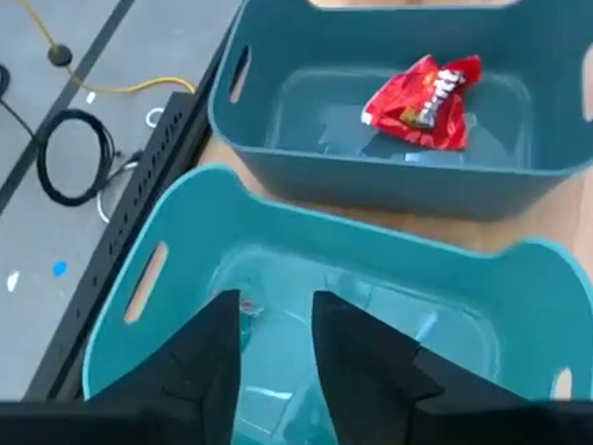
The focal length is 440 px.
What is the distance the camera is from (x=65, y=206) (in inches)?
50.40

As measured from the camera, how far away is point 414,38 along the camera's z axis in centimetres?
31.4

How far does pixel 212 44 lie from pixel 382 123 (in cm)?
147.5

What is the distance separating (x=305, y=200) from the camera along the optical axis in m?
0.302

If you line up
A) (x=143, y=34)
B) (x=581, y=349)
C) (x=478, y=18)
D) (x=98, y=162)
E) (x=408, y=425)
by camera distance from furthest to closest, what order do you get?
(x=143, y=34), (x=98, y=162), (x=478, y=18), (x=581, y=349), (x=408, y=425)

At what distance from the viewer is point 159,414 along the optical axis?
1.48 inches

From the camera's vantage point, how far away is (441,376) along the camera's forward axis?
0.216 ft

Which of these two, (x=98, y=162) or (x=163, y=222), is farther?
(x=98, y=162)

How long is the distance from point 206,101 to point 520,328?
0.838 ft

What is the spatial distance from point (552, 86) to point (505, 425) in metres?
0.300

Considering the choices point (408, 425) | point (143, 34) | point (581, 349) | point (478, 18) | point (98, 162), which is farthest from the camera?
point (143, 34)

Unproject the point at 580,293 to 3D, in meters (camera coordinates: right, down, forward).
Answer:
(0.111, 0.028, 0.187)

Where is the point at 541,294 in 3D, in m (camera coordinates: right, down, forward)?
(0.107, 0.032, 0.205)

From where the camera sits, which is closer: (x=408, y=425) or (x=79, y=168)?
(x=408, y=425)

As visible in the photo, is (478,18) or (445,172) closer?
(445,172)

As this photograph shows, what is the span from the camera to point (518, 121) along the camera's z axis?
308 mm

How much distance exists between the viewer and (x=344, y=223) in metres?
0.239

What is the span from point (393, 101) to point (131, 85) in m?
1.517

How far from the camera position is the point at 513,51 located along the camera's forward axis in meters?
0.307

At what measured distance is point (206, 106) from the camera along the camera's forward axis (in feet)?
1.098

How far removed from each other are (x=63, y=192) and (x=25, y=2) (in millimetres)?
1126

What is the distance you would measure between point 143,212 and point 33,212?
1.351 metres

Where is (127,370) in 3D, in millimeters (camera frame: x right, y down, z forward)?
(-88, 77, 218)
